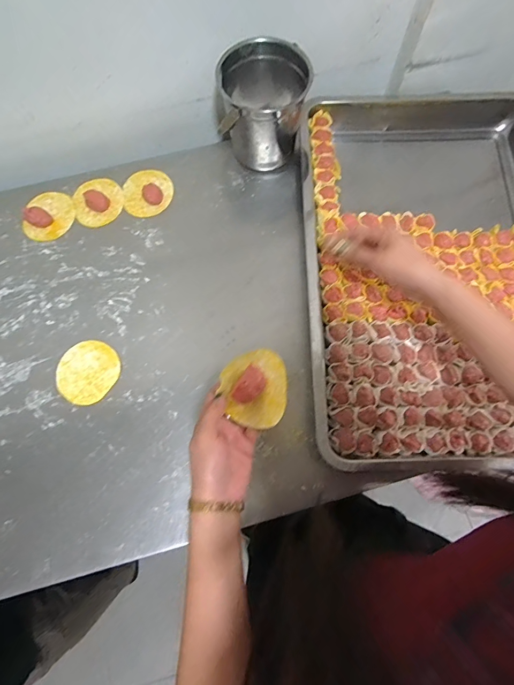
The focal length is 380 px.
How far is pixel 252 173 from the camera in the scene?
637 mm

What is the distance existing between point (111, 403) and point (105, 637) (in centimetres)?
104.5

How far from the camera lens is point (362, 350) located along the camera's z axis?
51.5cm

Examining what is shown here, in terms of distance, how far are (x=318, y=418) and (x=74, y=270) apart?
0.430 meters

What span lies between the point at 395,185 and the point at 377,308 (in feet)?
1.014

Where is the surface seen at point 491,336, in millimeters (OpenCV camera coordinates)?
(229, -5, 369)

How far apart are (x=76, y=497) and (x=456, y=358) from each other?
537mm

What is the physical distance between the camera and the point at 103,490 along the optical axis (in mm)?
495

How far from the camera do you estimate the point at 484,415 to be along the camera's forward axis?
1.606ft

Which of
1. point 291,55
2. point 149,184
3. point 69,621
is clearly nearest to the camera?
point 291,55

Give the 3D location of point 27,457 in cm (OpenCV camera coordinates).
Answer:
(-30.7, 15.4, 50.5)

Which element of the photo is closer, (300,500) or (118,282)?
(300,500)

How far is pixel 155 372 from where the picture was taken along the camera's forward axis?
540 millimetres

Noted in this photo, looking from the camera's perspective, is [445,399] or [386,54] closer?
[445,399]

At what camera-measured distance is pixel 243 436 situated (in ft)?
1.332

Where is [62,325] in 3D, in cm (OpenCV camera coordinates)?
(-28.8, -2.6, 56.0)

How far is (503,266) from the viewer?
0.550m

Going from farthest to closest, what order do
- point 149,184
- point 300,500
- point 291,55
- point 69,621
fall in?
point 69,621 → point 149,184 → point 291,55 → point 300,500

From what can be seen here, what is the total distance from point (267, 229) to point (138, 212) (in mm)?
212

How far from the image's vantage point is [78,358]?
0.543 metres

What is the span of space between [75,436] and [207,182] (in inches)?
17.43

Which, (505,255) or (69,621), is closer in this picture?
(505,255)

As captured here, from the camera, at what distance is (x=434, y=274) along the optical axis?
38.7 centimetres
